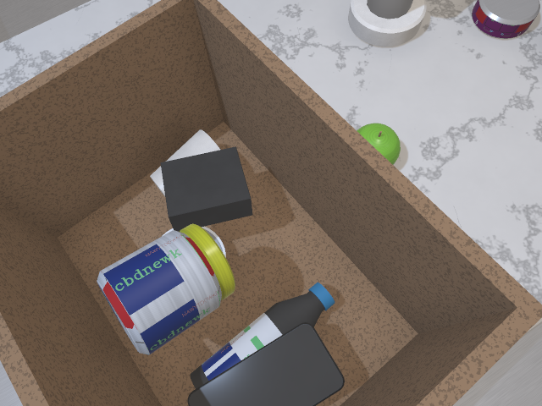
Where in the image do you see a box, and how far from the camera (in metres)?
(206,189), 0.432 metres

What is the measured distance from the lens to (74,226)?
1.758 feet

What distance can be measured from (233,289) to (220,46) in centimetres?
24.0

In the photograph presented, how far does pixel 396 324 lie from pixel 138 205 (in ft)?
1.167

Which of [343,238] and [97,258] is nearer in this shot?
[343,238]

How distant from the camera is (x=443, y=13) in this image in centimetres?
65.2

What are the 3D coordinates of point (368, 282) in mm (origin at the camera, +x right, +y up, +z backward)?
(117, -96, -496)

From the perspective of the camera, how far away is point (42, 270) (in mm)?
407

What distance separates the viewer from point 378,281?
1.547 ft

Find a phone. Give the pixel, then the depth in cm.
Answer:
[277, 375], 39.6 cm

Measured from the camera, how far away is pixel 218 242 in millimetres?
493

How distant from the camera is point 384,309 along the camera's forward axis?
1.589ft

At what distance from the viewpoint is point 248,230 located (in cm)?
52.6

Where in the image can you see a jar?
(167,286)

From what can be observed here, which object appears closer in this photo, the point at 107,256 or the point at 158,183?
the point at 158,183

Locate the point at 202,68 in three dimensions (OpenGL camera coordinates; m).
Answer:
(-0.079, 0.156, -0.475)

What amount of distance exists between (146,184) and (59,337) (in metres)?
0.256

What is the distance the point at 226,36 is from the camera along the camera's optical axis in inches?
15.11

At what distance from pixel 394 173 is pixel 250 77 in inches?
6.88
